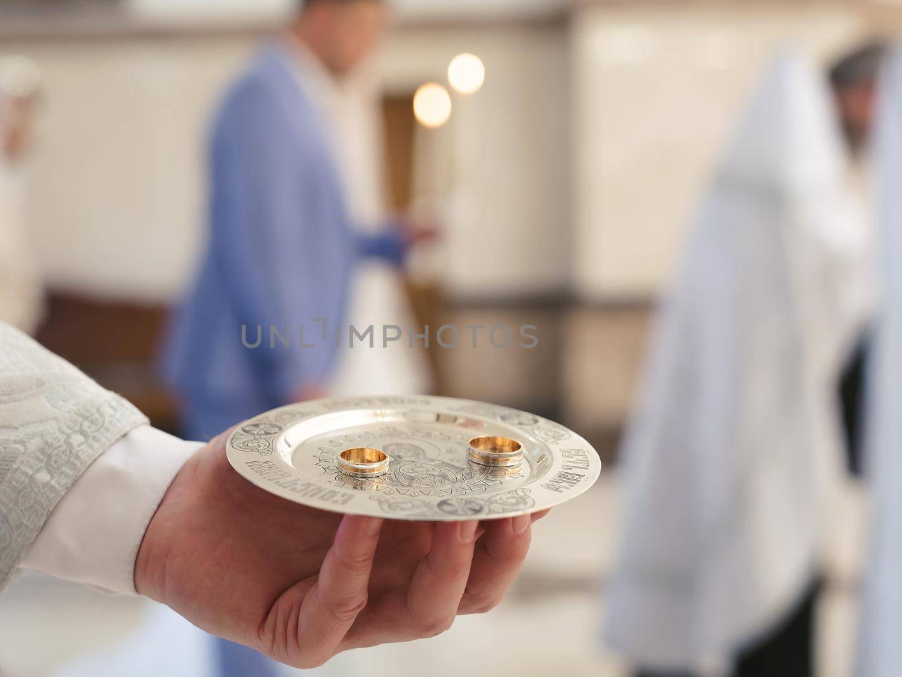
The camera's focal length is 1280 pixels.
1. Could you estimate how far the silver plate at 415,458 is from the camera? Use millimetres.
It's about 562 millimetres away.
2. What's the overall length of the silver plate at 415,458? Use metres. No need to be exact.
It's about 0.16 metres long.
